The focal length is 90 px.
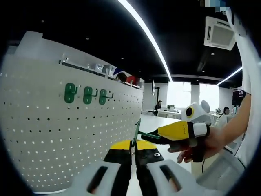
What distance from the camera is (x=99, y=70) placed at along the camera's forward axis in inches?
98.20

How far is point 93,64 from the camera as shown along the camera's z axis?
2.48 meters

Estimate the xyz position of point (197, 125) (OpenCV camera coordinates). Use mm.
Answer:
(109, 43, 108)

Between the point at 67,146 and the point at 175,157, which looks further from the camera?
the point at 175,157

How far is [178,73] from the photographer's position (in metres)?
4.20

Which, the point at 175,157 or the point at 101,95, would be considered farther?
the point at 175,157

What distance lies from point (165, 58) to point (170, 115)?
2401mm

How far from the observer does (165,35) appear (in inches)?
70.42

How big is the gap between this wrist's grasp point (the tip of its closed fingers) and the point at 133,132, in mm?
320

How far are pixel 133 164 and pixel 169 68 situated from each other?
14.353 ft

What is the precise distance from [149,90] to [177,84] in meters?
1.92

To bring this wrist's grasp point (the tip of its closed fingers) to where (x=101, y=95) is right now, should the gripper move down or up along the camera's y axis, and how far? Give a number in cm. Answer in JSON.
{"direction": "up", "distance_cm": 6.2}

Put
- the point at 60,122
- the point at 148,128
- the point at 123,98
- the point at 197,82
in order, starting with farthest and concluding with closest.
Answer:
the point at 197,82, the point at 148,128, the point at 123,98, the point at 60,122

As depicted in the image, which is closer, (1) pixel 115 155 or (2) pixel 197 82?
(1) pixel 115 155

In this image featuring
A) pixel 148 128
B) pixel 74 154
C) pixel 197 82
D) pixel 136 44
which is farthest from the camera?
pixel 197 82

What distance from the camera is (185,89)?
4658 mm

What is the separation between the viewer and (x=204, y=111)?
14.8cm

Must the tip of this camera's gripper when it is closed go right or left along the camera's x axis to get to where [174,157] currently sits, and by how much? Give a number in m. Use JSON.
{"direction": "right", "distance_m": 0.261}

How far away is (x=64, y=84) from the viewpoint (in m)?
0.14

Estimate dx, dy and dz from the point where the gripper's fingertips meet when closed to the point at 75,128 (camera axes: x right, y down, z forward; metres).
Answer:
(-0.136, 0.021, 0.046)

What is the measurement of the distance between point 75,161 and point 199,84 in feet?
20.21

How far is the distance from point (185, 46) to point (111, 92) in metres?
2.99

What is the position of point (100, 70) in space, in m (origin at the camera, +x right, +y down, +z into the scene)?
(-0.985, -0.925, 2.548)

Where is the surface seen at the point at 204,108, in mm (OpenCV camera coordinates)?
(184, 23, 159)

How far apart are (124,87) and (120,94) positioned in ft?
0.12

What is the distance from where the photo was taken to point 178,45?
2.04 metres

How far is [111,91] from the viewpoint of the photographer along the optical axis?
27.3cm
